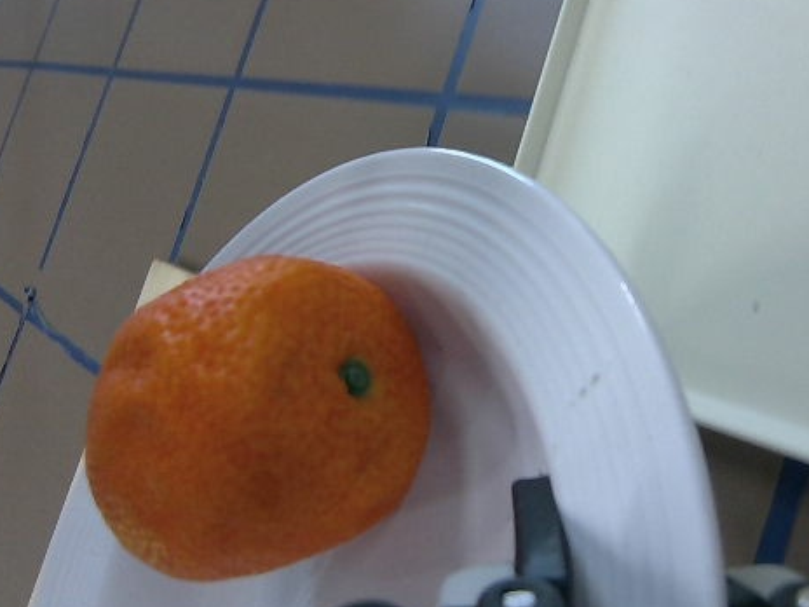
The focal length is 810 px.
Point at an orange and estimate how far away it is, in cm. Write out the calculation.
Position in the image: (258, 412)
Edges: (87, 475), (421, 356)
Apparent size = sqrt((421 - 87)**2 + (475 - 356)**2) = 355 px
True size ~ 7.5 cm
Depth = focal length * true size / apparent size = 810 * 7.5 / 355 = 17.1 cm
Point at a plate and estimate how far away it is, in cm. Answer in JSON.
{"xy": [553, 379], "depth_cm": 14.1}
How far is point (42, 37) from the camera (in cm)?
95.8
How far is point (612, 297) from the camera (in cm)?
13.6
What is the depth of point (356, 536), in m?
0.184
